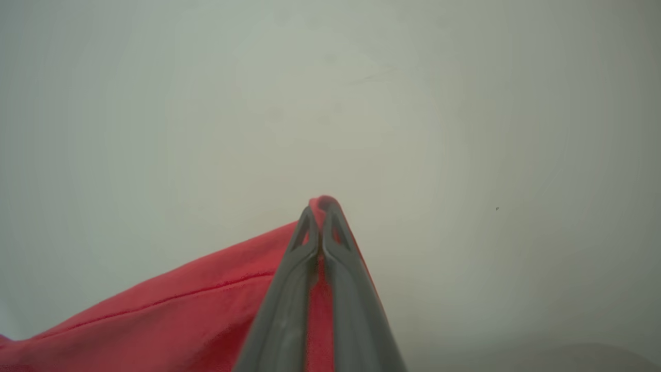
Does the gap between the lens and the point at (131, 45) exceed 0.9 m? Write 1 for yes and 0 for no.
0
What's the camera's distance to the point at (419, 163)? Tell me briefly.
Roughly 0.429 m.
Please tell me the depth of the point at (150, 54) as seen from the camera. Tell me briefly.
0.453 m from the camera.
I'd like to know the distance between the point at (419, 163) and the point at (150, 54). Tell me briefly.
Best guess: 0.526 m.
